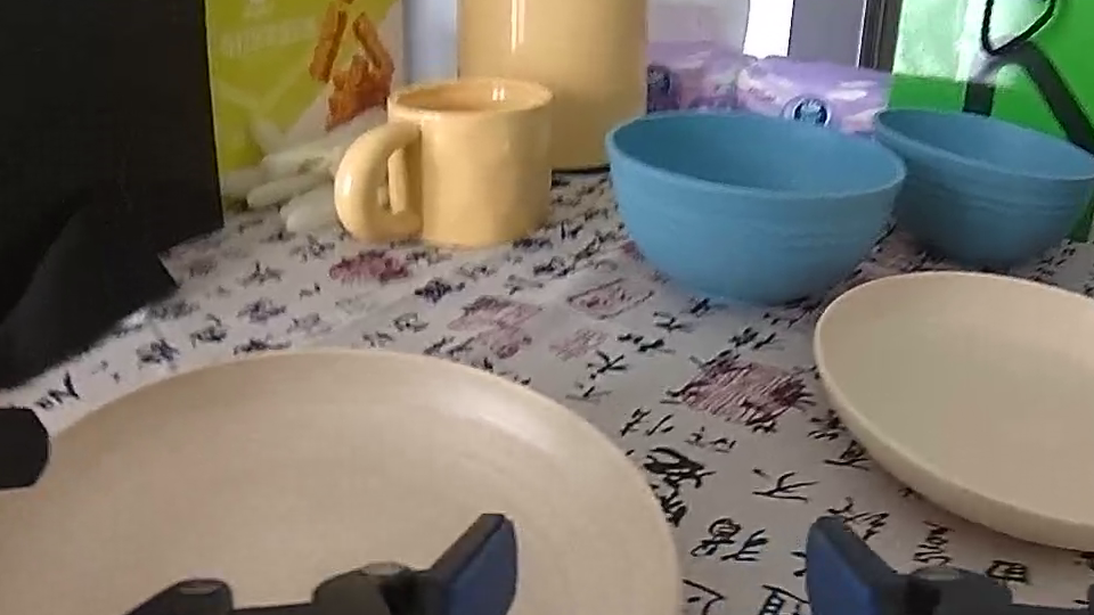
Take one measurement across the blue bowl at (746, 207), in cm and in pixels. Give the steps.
Real size ≈ 12.7 cm
Edges: (613, 187), (883, 230)
Apparent size = √((883 - 613)² + (230 - 187)²) = 273 px
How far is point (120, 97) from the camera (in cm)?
37.3
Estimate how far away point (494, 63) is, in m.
0.563
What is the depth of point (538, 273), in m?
0.435
